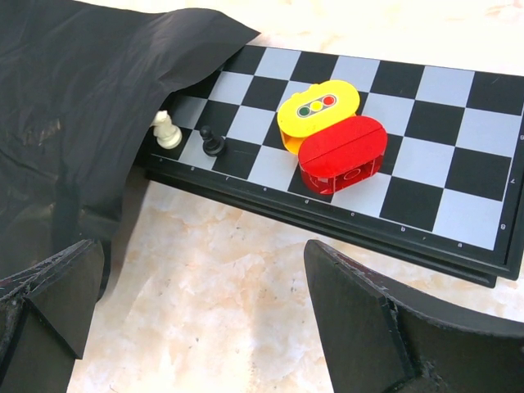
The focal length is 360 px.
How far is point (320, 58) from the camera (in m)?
0.328
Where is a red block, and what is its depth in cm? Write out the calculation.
Pixel: (341, 151)
Edges: (301, 174), (386, 134)
Apparent span = √((386 - 301)² + (174 - 134)²) = 94 px
Real span ≈ 6.5 cm
Distance from the camera = focal length × real span / apparent span = 360 × 6.5 / 94 = 24.9 cm
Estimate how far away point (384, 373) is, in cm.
8.2
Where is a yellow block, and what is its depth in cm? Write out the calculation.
Pixel: (318, 106)
Edges: (281, 133), (352, 85)
Apparent span = √((352 - 281)² + (133 - 85)²) = 86 px
Real span ≈ 6.6 cm
Distance from the camera = focal length × real span / apparent span = 360 × 6.6 / 86 = 27.6 cm
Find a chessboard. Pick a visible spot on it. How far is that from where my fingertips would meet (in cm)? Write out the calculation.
Where the fingertips would meet: pixel (200, 247), depth ≈ 14.9 cm
Chessboard: pixel (437, 213), depth ≈ 25.1 cm
Forward = object depth - fingertip depth = 25.1 - 14.9 = 10.2 cm
Right of the fingertips ≈ 16.7 cm
Down from the fingertips ≈ -1.0 cm
Distance = √(forward² + right² + down²) = √(10.2² + 16.7² + (-1.0)²) = 19.6 cm
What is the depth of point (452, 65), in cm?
32.7
